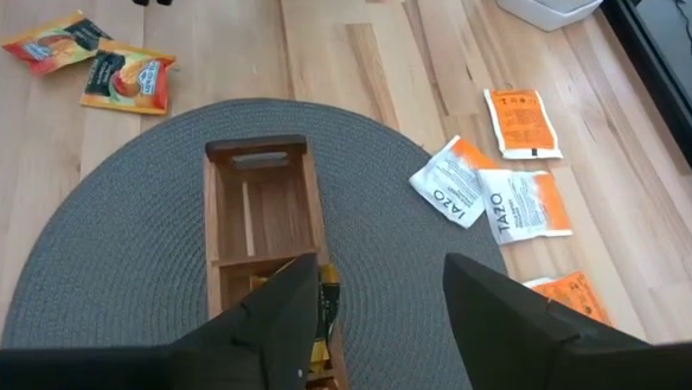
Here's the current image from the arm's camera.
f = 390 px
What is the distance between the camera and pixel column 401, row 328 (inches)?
11.4 inches.
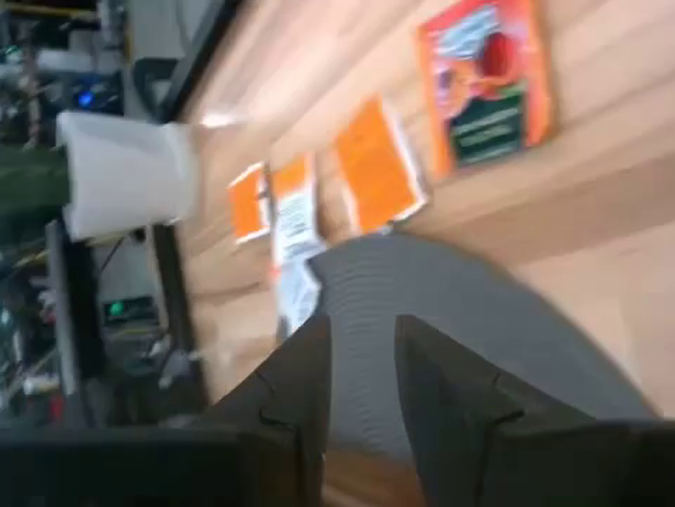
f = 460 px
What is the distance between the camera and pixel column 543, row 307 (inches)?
7.8 inches.
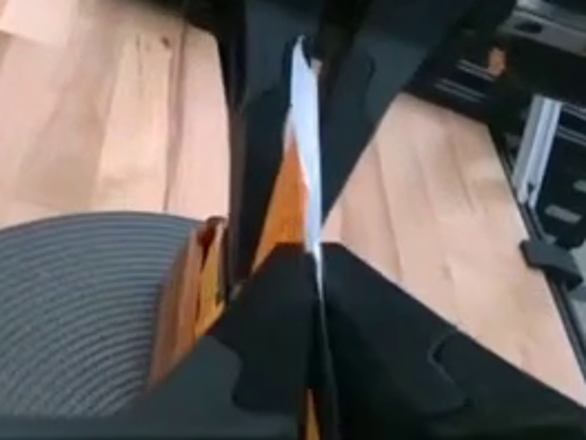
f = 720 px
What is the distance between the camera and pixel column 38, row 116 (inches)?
18.2 inches.
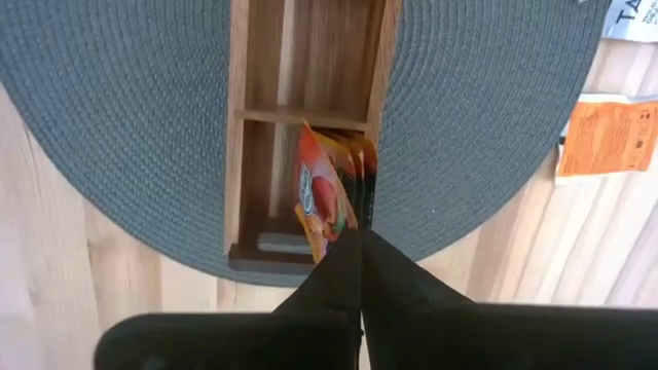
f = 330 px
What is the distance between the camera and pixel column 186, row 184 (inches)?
9.0 inches.
